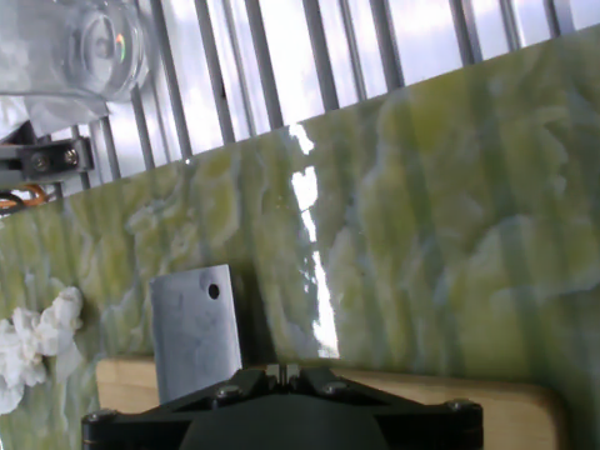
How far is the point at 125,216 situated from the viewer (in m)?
0.429

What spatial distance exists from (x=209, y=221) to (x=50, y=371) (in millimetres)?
253

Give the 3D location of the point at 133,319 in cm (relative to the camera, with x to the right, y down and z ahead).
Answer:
(-12.9, 7.3, 43.6)

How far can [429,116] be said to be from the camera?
281 mm

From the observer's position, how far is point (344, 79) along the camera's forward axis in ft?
1.010

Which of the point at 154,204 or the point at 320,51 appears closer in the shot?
the point at 320,51

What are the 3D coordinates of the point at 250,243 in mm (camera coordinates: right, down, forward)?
(-31, 12, 359)

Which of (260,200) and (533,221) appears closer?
(533,221)

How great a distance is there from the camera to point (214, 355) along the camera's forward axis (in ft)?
1.192

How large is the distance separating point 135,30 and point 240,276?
18.7cm

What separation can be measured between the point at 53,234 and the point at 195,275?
0.187 m

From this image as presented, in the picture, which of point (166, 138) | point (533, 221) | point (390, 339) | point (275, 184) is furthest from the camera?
point (166, 138)

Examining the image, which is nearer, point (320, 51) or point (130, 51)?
point (320, 51)

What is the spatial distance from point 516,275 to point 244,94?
0.191 m

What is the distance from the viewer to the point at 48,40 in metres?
0.402

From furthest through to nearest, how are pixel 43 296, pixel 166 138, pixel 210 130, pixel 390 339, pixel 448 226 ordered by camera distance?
pixel 43 296 > pixel 166 138 > pixel 210 130 > pixel 390 339 > pixel 448 226

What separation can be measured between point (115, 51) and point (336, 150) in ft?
0.603

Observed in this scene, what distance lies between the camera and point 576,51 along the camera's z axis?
24.0cm

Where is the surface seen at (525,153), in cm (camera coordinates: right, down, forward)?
(10.2, -3.2, 25.7)

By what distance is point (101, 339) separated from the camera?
46.3cm

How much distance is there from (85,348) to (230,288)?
0.195 metres

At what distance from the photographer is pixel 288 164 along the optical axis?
1.099 ft

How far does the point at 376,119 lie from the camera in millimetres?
298
